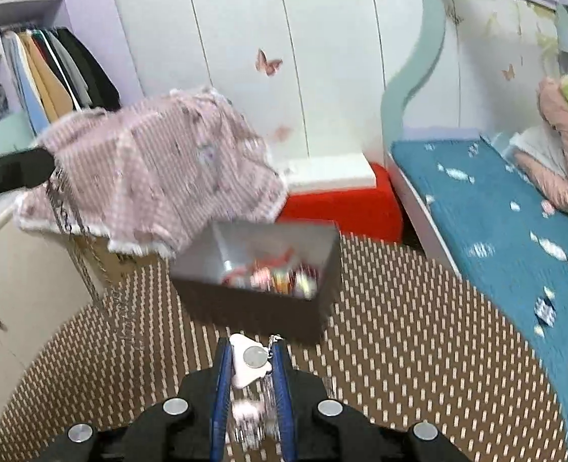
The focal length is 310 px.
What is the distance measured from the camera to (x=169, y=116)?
0.917 meters

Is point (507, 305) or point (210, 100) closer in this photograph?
point (507, 305)

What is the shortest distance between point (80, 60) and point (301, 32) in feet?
3.212

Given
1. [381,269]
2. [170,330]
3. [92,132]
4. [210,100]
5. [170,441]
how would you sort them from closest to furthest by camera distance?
[170,441] → [170,330] → [381,269] → [92,132] → [210,100]

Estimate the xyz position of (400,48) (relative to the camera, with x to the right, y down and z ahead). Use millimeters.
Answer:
(549, -847, 1190)

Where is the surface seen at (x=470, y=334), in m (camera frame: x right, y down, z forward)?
(0.175, 0.088, 0.239)

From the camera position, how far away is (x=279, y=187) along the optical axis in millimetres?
1279

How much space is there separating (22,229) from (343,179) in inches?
47.38

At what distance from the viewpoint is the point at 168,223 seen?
835mm

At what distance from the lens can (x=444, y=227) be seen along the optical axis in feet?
2.810

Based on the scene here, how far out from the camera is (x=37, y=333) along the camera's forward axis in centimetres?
73.4

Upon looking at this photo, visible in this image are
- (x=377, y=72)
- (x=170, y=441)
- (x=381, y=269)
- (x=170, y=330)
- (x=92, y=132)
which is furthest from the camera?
(x=377, y=72)

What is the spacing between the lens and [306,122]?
1440 millimetres

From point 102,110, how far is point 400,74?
1351 mm

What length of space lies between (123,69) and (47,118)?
50.6cm

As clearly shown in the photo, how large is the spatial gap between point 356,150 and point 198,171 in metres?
0.807

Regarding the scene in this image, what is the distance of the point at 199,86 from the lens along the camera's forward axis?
1.342 m

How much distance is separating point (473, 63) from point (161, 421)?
1.710 metres

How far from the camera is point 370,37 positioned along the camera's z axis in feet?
3.868

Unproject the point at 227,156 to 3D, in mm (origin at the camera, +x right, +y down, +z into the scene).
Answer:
(-211, -293, 1175)

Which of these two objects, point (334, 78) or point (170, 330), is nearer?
point (170, 330)

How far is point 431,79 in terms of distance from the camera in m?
1.243

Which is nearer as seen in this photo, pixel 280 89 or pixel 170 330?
pixel 170 330
